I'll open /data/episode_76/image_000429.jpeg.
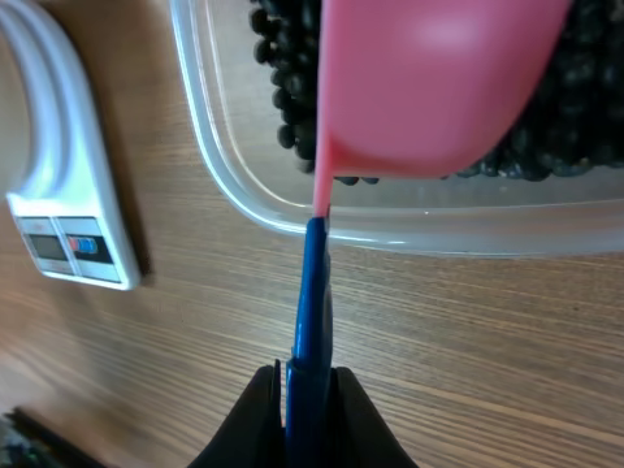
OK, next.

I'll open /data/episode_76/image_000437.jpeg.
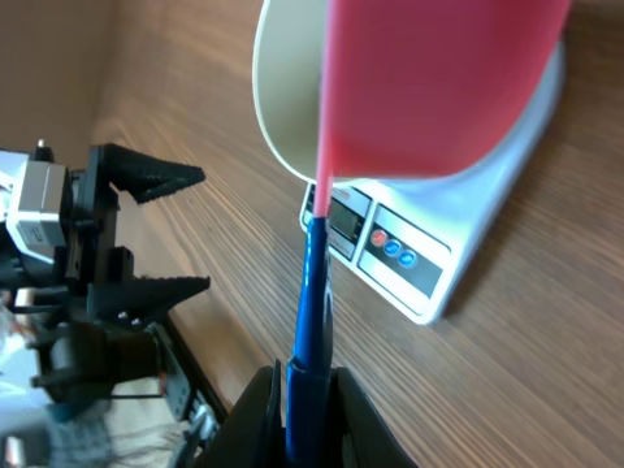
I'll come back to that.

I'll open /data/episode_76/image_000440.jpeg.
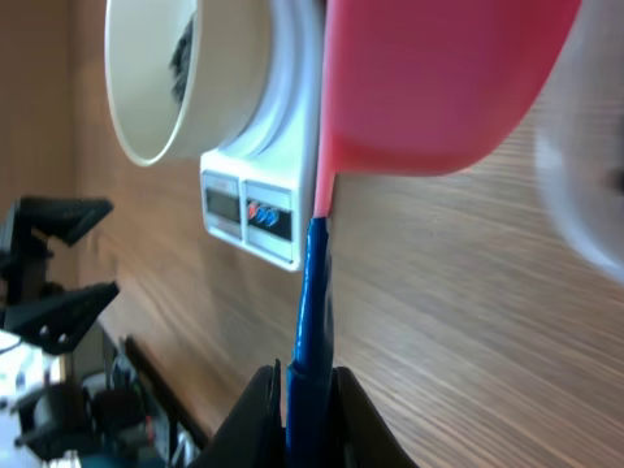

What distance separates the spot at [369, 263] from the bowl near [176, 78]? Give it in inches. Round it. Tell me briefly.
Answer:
Just about 9 inches.
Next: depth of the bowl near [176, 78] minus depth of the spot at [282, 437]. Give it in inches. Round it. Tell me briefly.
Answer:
11 inches.
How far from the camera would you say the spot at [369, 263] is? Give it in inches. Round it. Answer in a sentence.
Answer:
The camera is 11 inches from the spot at [369, 263].
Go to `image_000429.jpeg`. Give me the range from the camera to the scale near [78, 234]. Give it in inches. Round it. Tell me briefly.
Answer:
Estimated at 13 inches.
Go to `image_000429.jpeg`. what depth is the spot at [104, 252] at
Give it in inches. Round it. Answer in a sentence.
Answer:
I'd estimate 12 inches.
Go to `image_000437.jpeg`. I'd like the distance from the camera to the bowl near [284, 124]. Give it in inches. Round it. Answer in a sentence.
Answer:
I'd estimate 11 inches.
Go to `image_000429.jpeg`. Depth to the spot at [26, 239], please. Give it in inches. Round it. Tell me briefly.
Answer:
Approximately 15 inches.
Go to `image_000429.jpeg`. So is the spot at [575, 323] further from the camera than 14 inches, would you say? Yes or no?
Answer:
no
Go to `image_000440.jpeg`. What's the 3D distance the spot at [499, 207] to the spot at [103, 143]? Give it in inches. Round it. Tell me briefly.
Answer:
Close to 29 inches.
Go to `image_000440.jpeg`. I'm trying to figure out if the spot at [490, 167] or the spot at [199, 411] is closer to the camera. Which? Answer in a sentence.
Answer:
That would be the spot at [490, 167].
